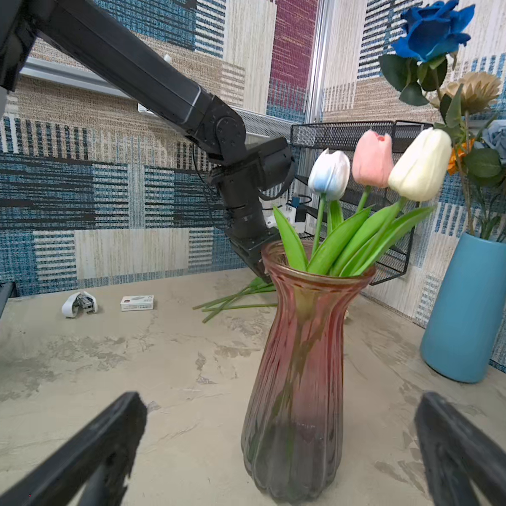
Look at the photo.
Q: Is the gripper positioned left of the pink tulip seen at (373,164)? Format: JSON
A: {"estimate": true}
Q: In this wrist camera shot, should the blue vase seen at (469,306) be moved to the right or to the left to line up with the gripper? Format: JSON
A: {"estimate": "left"}
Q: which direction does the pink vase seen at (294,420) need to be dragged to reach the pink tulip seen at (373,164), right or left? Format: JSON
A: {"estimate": "right"}
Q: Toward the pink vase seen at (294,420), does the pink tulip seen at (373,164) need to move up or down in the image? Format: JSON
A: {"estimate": "down"}
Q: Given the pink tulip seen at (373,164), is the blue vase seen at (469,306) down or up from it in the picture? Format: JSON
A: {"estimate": "down"}
